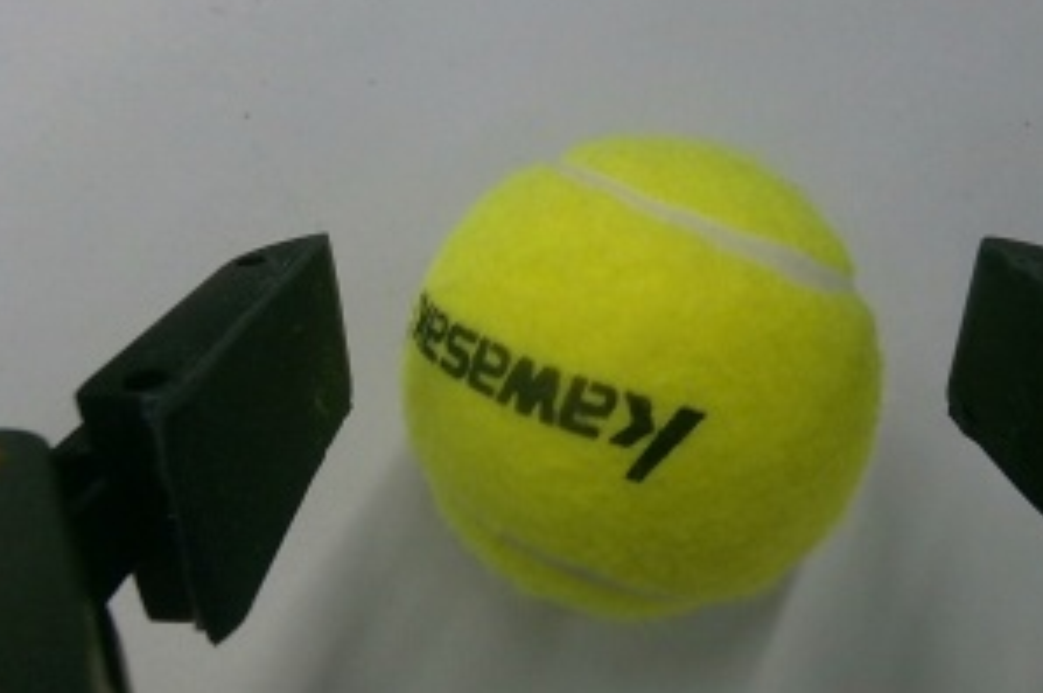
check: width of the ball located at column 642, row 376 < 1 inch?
No.
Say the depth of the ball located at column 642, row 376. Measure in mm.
80
